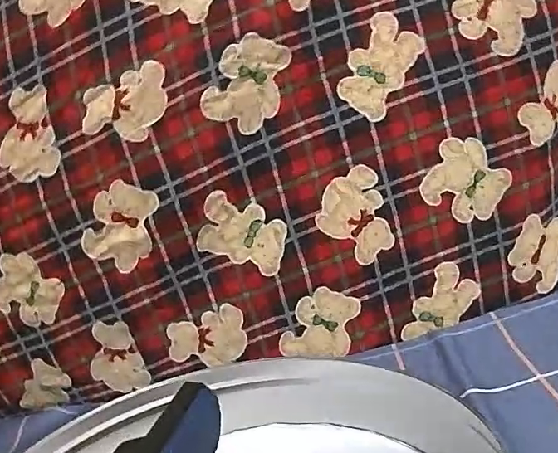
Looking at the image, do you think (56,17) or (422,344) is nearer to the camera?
(56,17)

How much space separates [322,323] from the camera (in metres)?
0.428

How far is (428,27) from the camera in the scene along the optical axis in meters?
0.371

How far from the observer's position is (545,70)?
1.186ft

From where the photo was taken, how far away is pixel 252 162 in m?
0.398

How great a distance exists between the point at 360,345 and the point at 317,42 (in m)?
0.255

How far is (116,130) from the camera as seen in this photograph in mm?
383

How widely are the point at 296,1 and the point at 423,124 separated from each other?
14.0cm

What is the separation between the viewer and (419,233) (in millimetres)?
407

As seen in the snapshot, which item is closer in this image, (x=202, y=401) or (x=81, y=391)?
(x=202, y=401)

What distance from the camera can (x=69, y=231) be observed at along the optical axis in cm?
40.0

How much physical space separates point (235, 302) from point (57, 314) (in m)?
0.162

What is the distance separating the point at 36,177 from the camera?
0.387m

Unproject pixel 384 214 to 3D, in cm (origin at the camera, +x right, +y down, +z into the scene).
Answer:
(8.5, -1.0, 40.5)

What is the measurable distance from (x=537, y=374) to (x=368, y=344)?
0.519ft

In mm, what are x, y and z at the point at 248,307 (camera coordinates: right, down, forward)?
(-26, 67, 426)

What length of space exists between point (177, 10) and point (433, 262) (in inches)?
11.51

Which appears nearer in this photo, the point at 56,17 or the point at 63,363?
the point at 56,17

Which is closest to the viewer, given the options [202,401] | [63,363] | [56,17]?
[202,401]

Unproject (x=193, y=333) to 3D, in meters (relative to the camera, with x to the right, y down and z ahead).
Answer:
(-0.076, 0.090, 0.431)

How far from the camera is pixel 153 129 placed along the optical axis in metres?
0.384

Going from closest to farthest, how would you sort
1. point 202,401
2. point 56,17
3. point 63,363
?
1. point 202,401
2. point 56,17
3. point 63,363

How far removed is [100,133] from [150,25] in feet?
0.300
